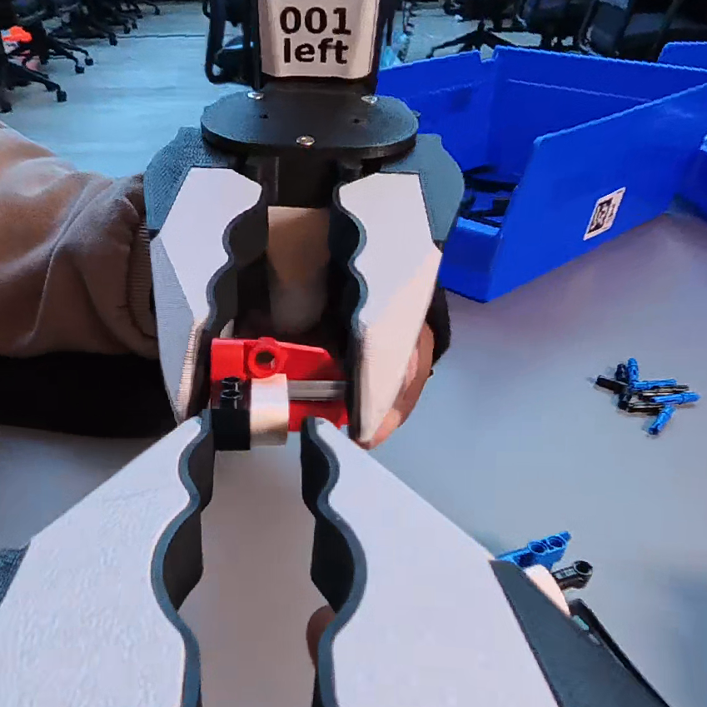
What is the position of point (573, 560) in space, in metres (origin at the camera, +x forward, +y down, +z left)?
(0.270, 0.085, -0.085)

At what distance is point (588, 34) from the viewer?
374.8cm

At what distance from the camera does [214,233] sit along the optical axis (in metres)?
0.19

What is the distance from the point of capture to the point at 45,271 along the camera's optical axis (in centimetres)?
31.8

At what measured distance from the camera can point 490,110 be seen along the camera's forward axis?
726 millimetres

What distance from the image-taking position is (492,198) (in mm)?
661

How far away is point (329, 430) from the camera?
125 mm

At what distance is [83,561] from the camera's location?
0.278 feet

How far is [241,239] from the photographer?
20.4 centimetres

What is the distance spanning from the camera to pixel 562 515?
294mm
